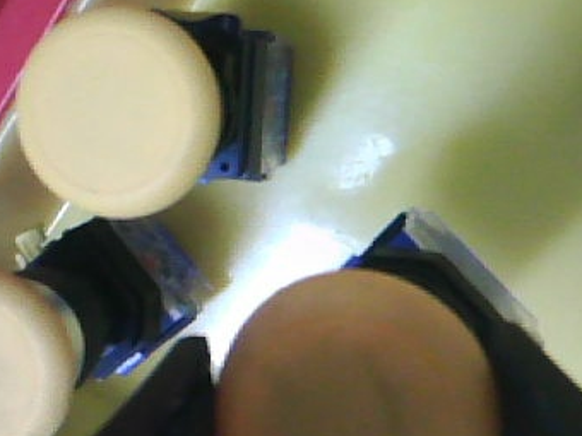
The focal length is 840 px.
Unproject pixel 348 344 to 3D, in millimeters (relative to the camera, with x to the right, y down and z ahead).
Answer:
(7, 15, 100)

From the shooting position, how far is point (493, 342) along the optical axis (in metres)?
0.107

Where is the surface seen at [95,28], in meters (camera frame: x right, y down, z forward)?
(-0.035, -0.034, 0.152)

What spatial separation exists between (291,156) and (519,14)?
0.069m

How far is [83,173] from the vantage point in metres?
0.156

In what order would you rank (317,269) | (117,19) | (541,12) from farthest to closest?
(317,269)
(541,12)
(117,19)

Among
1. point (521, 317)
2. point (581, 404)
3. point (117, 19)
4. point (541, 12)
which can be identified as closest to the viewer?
point (581, 404)

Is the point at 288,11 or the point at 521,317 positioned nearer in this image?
the point at 521,317

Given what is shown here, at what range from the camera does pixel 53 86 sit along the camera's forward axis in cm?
15.5

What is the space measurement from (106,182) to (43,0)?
7.0 cm

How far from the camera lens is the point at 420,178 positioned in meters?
0.218

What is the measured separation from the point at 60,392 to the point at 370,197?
9.3cm

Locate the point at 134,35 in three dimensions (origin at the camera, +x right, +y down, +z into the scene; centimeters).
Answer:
(-2.8, -3.3, 15.0)

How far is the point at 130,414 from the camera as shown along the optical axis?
0.305ft

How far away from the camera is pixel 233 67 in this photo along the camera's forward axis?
0.183m

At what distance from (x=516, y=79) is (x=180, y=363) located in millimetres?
136

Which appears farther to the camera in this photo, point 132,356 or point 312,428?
point 132,356

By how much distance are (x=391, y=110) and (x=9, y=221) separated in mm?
106

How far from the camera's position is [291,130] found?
0.736 ft

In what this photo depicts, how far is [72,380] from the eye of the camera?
16.9cm

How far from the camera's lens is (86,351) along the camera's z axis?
0.181 metres

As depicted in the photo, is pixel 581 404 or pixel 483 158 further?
pixel 483 158

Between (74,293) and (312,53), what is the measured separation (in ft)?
0.282
